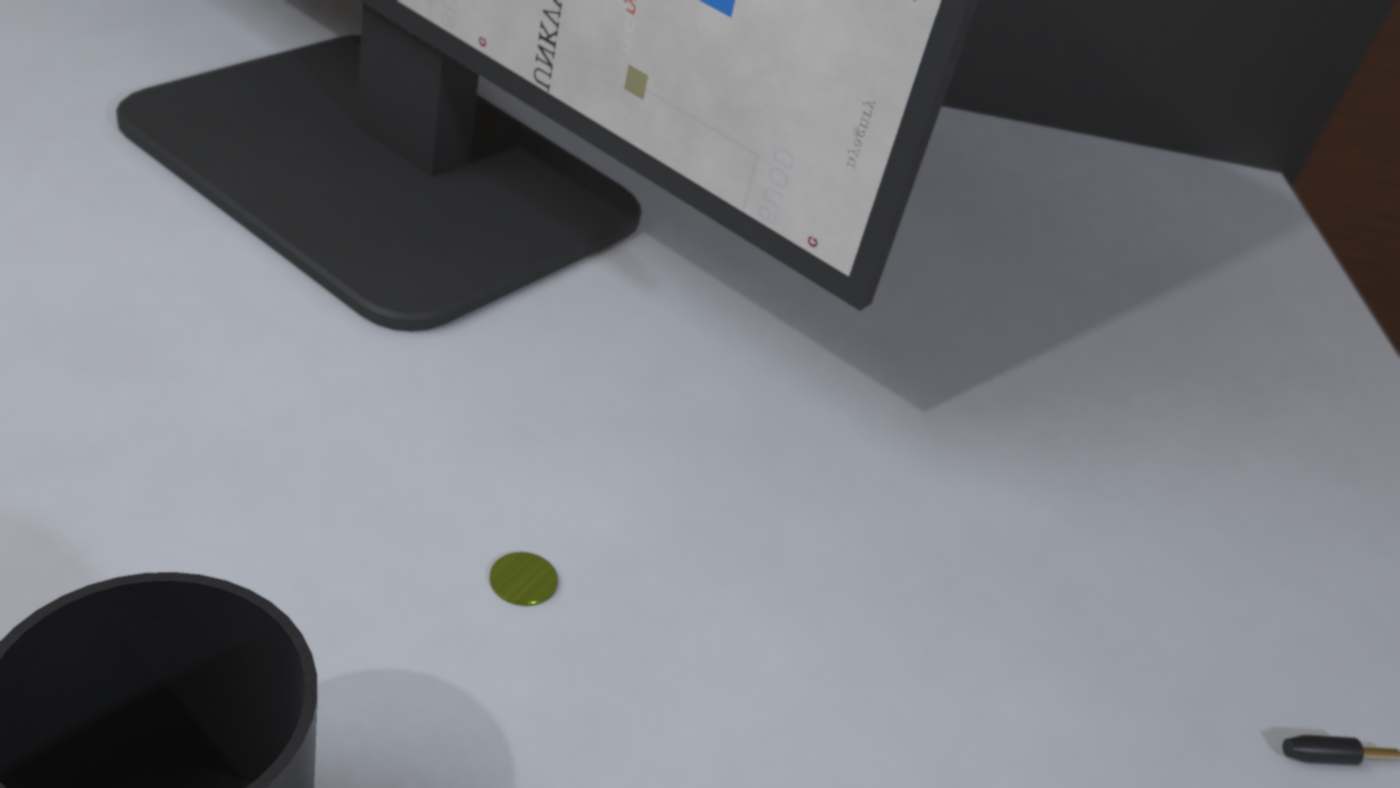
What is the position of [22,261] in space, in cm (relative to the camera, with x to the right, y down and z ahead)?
(-28.1, -5.5, 55.5)

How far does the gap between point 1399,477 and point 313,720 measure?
0.54 meters

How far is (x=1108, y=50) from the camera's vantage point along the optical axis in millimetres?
825

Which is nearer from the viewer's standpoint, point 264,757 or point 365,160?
point 264,757

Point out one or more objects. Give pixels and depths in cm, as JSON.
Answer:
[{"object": "plug", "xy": [1333, 750], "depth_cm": 48.3}, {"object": "coin", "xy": [523, 579], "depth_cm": 47.6}]

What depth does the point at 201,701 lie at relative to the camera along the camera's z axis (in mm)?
372

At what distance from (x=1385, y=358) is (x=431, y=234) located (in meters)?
0.51

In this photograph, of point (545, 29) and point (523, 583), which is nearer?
point (523, 583)

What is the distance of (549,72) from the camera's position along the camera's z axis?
55.5 cm

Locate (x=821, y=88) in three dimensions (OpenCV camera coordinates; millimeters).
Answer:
(43, -108, 473)

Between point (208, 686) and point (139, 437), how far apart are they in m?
0.16

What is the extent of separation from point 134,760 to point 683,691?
0.565 ft

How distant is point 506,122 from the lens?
703 mm

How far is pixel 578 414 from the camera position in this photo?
55.3cm

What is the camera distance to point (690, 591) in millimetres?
490

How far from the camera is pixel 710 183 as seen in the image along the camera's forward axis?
0.52 meters

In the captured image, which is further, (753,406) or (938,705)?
(753,406)

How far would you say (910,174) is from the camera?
0.47m
